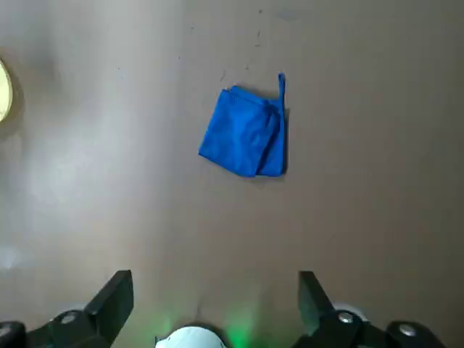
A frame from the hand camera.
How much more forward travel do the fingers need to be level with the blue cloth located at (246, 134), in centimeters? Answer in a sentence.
Depth-wise, along the approach, the blue cloth located at (246, 134) lies in front of the fingers by 37.4 cm.

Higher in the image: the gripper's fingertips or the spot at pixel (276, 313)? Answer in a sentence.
The gripper's fingertips are higher in the image.

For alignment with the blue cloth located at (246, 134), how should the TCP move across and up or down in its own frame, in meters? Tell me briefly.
Shift 0.033 m right and 0.087 m up.

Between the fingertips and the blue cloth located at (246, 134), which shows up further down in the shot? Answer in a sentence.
In the shot, the fingertips appear further down.

